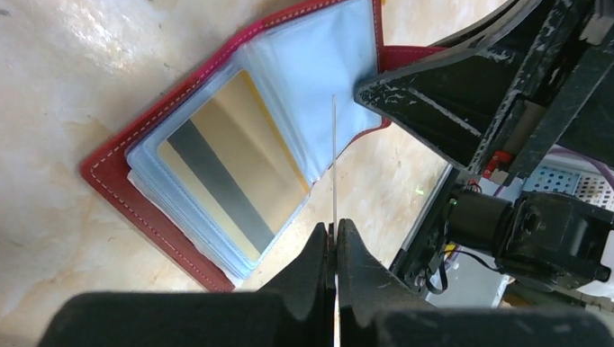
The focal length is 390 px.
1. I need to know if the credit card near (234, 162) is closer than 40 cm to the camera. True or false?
True.
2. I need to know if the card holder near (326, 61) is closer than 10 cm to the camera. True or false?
False.
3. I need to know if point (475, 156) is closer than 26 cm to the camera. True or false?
True.
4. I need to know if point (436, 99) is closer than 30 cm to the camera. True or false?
True.
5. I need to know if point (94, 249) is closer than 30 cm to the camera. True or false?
True.
